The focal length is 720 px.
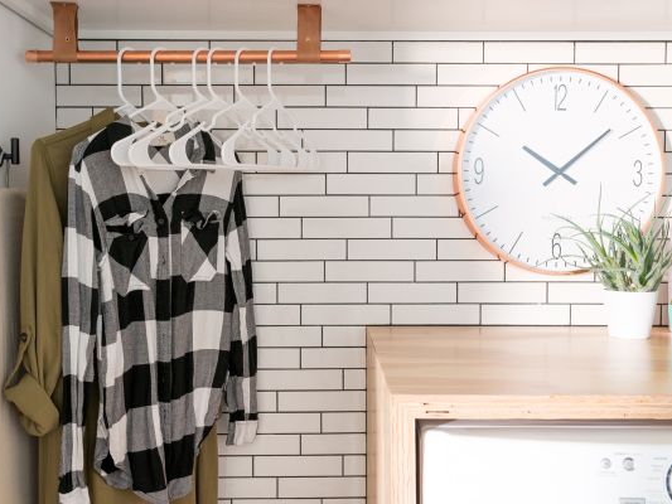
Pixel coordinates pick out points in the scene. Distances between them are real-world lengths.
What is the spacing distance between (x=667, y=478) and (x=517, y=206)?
87cm

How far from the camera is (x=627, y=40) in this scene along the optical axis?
1914 mm

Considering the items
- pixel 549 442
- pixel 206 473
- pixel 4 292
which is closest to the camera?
pixel 549 442

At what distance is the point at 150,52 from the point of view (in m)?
1.66

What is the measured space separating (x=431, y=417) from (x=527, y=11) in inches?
41.1

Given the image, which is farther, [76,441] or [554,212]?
[554,212]

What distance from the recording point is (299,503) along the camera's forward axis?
6.48 feet

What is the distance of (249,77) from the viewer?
1.92 metres

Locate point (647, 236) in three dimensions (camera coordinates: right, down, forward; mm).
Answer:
(808, -41, 1849)

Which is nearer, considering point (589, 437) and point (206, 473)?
point (589, 437)

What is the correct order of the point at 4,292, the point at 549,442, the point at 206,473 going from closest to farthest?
the point at 549,442
the point at 4,292
the point at 206,473

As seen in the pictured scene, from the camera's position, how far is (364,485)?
1.98 metres

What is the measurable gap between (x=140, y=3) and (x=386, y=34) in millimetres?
639

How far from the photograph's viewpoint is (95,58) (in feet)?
5.56

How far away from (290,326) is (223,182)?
17.2 inches

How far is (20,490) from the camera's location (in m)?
1.64

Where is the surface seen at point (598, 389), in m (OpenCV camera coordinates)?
(0.47, 0.25, 1.27)

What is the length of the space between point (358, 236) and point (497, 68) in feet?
1.92

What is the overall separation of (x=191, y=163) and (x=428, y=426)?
806mm

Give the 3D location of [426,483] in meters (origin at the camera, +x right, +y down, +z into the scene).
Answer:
(0.16, 0.40, 1.24)

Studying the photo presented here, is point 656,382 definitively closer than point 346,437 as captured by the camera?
Yes

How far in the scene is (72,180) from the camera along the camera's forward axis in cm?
160

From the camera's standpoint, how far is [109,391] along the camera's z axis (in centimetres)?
163
